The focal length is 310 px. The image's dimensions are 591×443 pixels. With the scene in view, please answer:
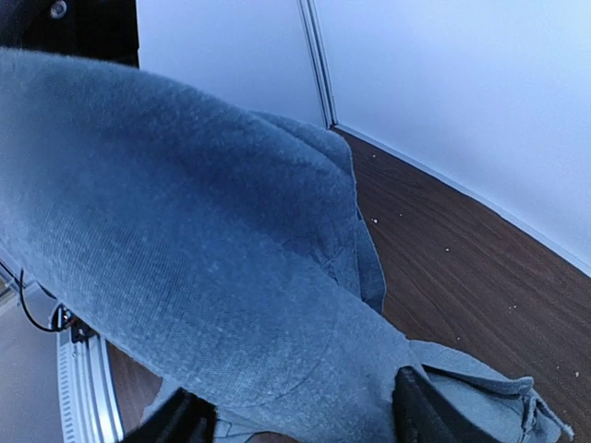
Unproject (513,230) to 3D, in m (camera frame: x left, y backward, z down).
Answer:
(-0.366, -0.450, 0.018)

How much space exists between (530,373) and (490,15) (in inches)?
19.47

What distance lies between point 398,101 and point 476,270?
1.277 ft

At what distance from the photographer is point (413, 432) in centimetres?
7.4

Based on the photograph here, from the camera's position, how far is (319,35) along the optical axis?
2.345 feet

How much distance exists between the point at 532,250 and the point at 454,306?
0.594ft

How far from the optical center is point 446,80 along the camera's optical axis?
0.479 meters

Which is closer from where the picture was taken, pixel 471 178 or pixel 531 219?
pixel 531 219

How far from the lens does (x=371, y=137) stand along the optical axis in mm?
759

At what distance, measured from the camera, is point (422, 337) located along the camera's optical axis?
0.366 m

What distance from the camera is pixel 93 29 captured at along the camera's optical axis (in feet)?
0.311

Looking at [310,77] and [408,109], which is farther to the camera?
[310,77]

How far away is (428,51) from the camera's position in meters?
0.476

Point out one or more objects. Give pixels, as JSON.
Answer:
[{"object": "grey shirt", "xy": [232, 259]}]

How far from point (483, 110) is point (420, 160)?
21.4 centimetres

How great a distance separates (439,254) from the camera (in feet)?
1.497

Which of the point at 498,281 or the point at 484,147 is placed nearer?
the point at 498,281

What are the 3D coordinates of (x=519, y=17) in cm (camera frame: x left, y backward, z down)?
(-30.4, -29.6, -28.0)
